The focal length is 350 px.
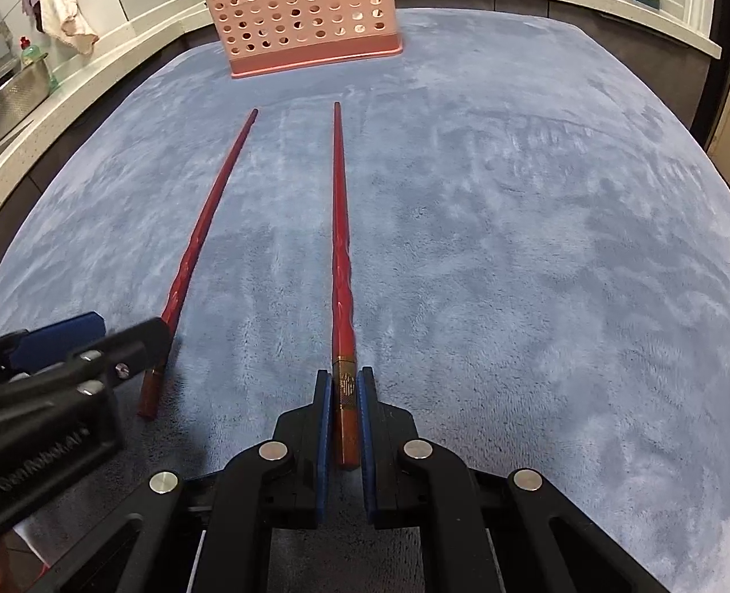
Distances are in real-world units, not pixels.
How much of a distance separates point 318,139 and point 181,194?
99 millimetres

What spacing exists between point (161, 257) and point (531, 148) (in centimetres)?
23.0

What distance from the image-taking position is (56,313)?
170mm

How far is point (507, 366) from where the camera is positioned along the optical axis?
0.403 feet

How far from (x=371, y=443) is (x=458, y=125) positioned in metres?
0.201

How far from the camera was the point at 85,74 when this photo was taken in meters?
0.454

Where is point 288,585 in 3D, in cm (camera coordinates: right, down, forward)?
(-2.5, 9.9, 8.9)

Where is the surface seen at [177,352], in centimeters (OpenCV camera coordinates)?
(-8.5, 2.6, 14.4)

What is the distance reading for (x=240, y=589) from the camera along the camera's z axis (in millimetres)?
39

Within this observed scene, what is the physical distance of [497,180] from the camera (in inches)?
6.87

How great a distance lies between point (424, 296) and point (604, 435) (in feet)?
0.304

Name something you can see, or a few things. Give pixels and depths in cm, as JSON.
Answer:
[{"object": "basket", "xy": [300, 2], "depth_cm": 23.9}]

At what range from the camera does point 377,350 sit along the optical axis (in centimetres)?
13.4

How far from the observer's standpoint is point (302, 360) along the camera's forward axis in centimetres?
13.6

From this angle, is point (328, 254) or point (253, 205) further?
point (253, 205)

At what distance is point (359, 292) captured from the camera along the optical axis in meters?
0.149

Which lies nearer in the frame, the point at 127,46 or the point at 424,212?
the point at 424,212

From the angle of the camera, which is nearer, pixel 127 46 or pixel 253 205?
pixel 253 205
